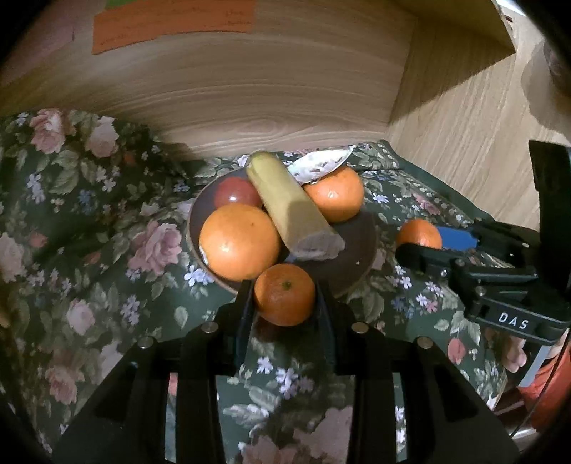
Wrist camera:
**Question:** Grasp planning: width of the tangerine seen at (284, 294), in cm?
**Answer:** 3.0 cm

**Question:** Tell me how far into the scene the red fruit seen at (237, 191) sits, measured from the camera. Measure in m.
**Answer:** 0.190 m

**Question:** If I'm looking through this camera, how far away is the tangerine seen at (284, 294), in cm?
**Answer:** 10.1 cm

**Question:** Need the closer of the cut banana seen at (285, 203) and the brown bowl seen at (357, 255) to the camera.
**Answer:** The cut banana

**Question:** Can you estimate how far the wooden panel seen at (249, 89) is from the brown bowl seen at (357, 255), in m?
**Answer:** 0.254 m

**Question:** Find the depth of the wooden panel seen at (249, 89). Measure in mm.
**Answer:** 255 mm

